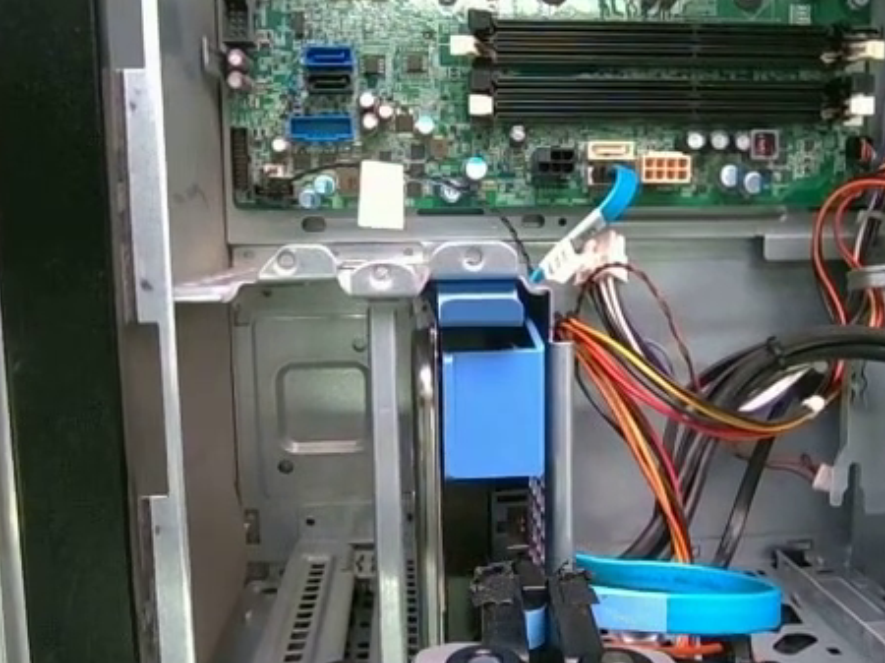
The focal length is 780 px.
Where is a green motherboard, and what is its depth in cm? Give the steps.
Pixel: (514, 16)
Edge pixels: (221, 20), (870, 20)
Span in pixels = 870 − 221 = 649 px
Physical span ≈ 24.8 cm
Distance = focal length × physical span / span in pixels = 780 × 24.8 / 649 = 29.8 cm
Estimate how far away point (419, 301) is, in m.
0.161
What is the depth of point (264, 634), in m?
0.248
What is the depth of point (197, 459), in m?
0.246
